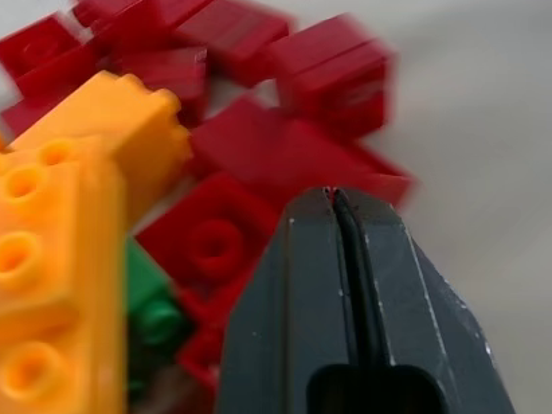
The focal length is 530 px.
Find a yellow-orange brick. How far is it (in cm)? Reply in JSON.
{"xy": [113, 106], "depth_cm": 15.1}
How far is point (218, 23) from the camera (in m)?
0.196
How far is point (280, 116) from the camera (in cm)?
15.8
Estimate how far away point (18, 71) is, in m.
0.197
